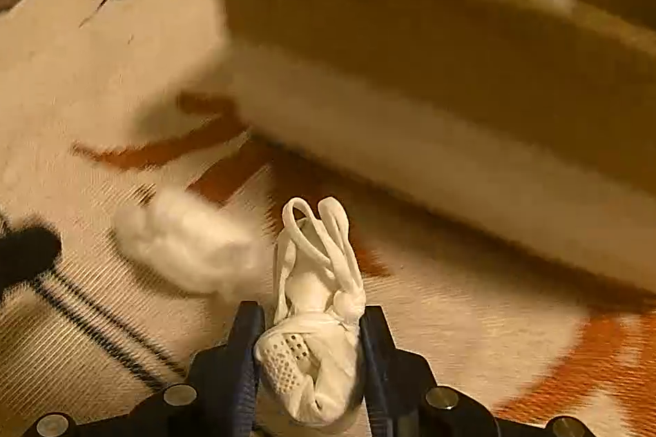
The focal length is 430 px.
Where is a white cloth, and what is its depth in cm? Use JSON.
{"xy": [309, 353], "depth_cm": 9.8}
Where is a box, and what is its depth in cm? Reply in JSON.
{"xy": [615, 136], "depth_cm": 9.8}
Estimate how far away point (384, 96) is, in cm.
13.8
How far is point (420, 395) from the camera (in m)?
0.081
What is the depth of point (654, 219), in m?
0.107
